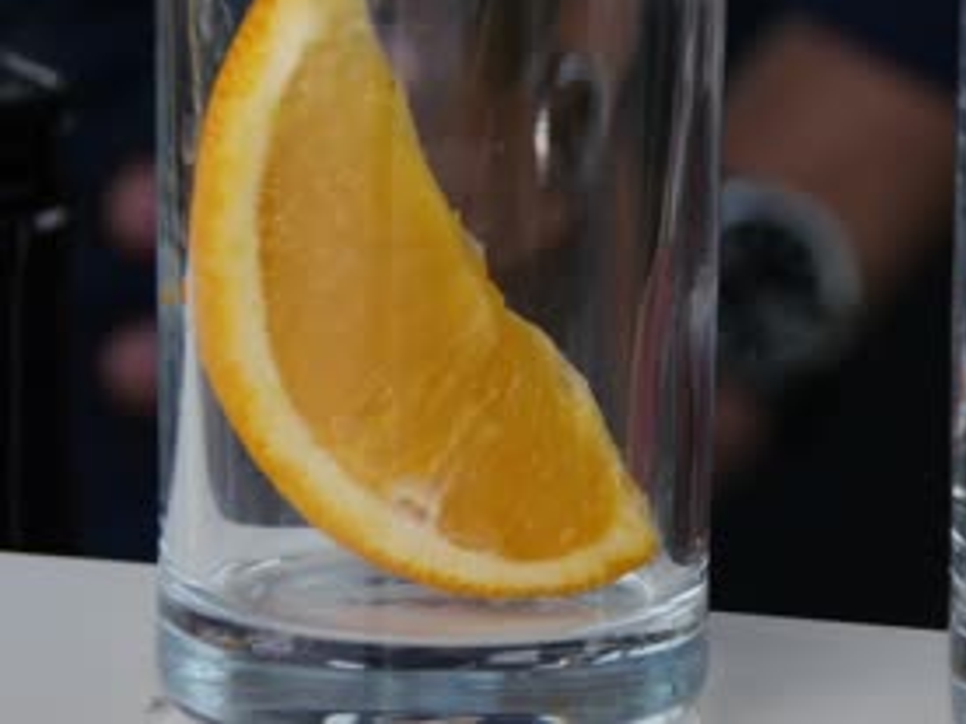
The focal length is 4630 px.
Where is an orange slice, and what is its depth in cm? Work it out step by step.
Position in the image: (386, 323)
Opposite edges: (239, 29), (519, 596)
Size in the image = √((519 - 239)² + (596 - 29)²) = 632 px
Physical size ≈ 6.2 cm
Depth = focal length × physical size / size in the image = 4630 × 6.2 / 632 = 45.4 cm
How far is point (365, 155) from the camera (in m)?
0.451
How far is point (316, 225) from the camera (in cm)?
45.4
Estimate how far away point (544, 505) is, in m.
0.460
